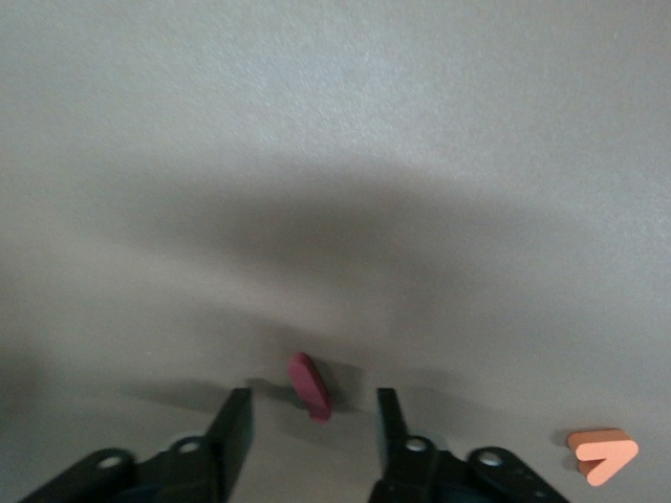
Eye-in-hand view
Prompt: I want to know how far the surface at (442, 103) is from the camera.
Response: Roughly 13.7 cm.

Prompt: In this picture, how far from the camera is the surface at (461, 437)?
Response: Roughly 17.0 cm.

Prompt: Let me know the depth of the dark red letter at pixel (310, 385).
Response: Roughly 15.7 cm.

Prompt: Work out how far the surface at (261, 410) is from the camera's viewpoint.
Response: Roughly 16.6 cm.

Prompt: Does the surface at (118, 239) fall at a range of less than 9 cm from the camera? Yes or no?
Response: No.

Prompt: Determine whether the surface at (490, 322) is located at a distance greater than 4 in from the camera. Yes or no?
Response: Yes.

